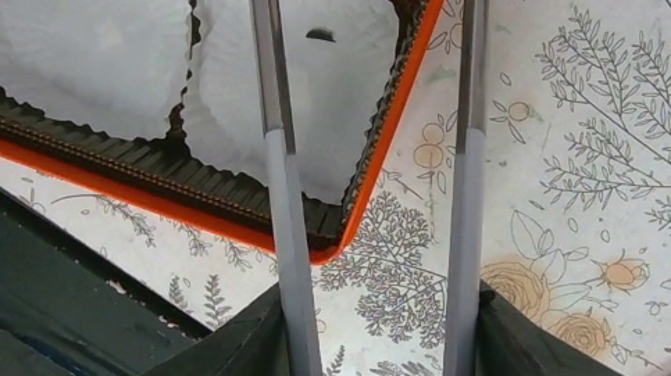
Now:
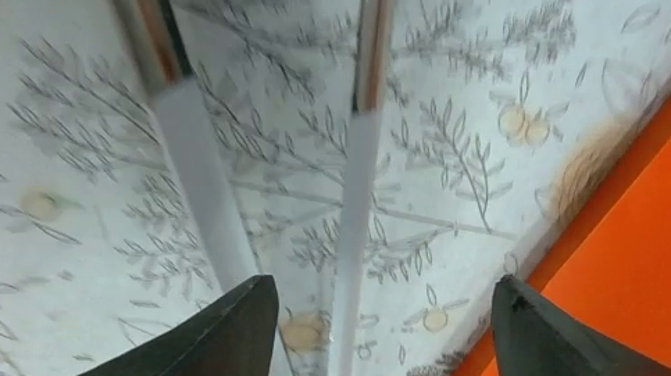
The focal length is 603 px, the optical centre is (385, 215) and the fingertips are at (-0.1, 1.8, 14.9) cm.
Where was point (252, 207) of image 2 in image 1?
[644, 165]
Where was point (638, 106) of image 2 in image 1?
out of view
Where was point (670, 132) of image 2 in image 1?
out of view
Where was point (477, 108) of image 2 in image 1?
out of view
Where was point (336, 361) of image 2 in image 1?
[633, 307]
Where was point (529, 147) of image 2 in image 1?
out of view
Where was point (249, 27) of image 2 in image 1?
out of view
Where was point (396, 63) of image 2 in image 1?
out of view
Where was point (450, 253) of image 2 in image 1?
out of view
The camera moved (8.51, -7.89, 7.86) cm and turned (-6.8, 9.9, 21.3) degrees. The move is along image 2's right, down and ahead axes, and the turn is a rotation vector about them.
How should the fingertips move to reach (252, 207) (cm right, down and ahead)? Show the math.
In image 1: (644, 165)
Lens distortion: small
With the camera's turn undone = (644, 165) rotated by (6.8, -9.9, -21.3) degrees = (488, 28)
Disparity in x = 488 - 252 = 236 px
Pixels from centre = 488 - 385 = 103 px
Depth = (focal length · move right - pixels from centre · move ahead) / disparity = (603 · 8.51 - 103 · 7.86) / 236 = (5131.53 - 809.58) / 236 = 4321.95 / 236 = 18.3 cm
Right of the camera = (x - centre x) · depth / focal length = (252 - 385) · 18.3 / 603 = -4.0 cm
Down from the camera = (y - centre y) · depth / focal length = (207 - 215) · 18.3 / 603 = -0.2 cm
From the fingertips = (right, down, depth) - fingertips = (-4.0, -0.2, 18.3) - (-0.1, 1.8, 14.9) = (-3.9, -2.0, 3.4) cm
Between the fingers? no
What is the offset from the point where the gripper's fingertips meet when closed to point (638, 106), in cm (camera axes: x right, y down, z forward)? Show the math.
In image 1: out of view, so can't triangulate
Estimated depth ≈ 19.6 cm
Right of the camera = (x - centre x) · depth / focal length = (638 - 385) · 19.6 / 603 = 8.2 cm
Down from the camera = (y - centre y) · depth / focal length = (106 - 215) · 19.6 / 603 = -3.5 cm
From the fingertips = (right, down, depth) - fingertips = (8.2, -3.5, 19.6) - (-0.1, 1.8, 14.9) = (8.3, -5.3, 4.7) cm
Between the fingers? no
